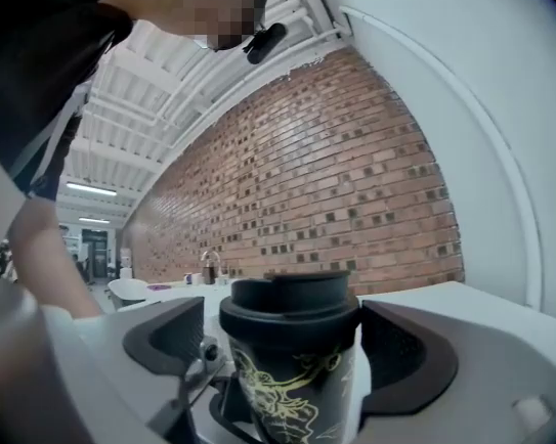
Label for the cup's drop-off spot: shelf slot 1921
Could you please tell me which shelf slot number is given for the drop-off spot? The drop-off spot is shelf slot 1921.
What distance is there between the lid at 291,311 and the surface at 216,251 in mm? 1224mm
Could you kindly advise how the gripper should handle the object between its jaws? Grip the sides gently and keep it level.
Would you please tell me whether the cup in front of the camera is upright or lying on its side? Upright
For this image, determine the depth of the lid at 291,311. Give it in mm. 58mm
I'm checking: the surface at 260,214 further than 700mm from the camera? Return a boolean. True
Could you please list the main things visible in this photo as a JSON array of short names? ["cup", "gripper jaws", "brick wall", "person", "white table", "tap", "ceiling lights", "white pipe"]
